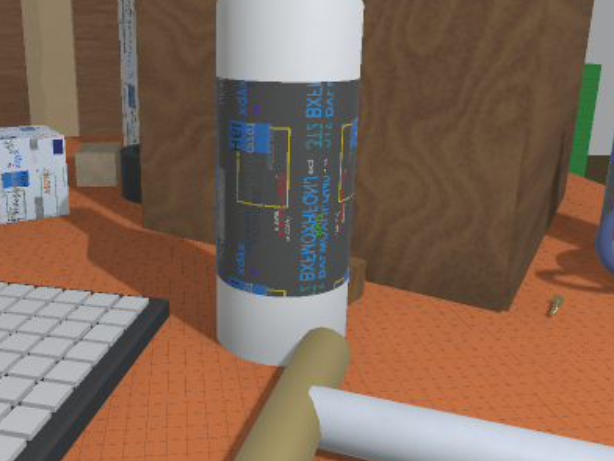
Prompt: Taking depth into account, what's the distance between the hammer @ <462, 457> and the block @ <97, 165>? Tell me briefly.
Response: 53.1 centimeters or so.

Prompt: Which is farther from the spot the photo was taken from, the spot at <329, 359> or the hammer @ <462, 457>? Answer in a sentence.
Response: It's the spot at <329, 359>.

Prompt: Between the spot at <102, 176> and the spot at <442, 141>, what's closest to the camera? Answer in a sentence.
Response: Pretty sure it's the spot at <442, 141>.

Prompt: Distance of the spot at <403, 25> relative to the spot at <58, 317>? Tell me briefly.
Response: roughly 27.3 centimeters

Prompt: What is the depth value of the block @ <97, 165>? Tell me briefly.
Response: Roughly 65.6 centimeters.

